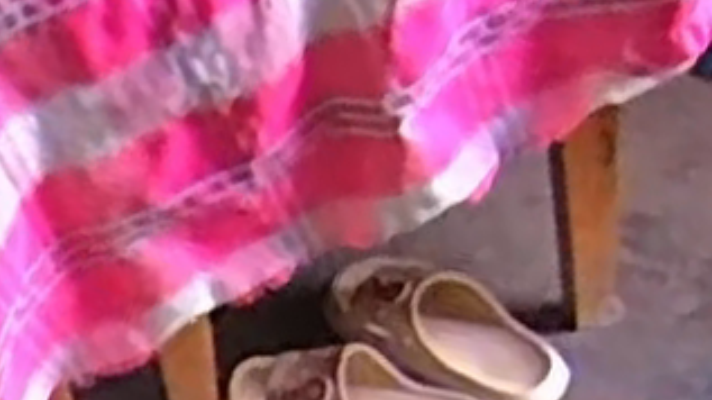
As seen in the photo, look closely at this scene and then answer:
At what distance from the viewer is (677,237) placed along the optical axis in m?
1.451

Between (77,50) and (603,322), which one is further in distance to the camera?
(603,322)

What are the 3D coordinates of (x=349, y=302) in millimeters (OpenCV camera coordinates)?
(-6, 83, 1361)

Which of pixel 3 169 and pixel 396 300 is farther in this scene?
pixel 396 300

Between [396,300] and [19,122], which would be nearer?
[19,122]

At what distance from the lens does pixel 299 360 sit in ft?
4.198

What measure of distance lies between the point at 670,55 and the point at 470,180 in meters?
0.143

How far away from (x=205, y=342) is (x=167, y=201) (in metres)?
0.357

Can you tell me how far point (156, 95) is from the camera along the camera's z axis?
924 millimetres

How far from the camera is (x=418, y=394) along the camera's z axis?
1289mm

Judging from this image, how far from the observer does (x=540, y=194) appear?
1468mm

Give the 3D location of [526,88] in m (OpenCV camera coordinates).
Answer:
(0.103, -0.067, 1.007)

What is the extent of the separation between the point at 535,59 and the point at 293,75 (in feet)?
0.499

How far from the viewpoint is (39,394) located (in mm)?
1028

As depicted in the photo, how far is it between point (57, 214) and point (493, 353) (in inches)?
18.72

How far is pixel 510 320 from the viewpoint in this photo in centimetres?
133.3

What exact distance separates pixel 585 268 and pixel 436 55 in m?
0.477

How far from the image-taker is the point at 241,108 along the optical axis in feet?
3.108

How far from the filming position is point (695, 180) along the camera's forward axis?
1496mm

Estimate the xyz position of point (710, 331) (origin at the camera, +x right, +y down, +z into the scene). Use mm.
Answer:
(291, 108, 1369)

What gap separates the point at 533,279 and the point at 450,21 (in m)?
0.469
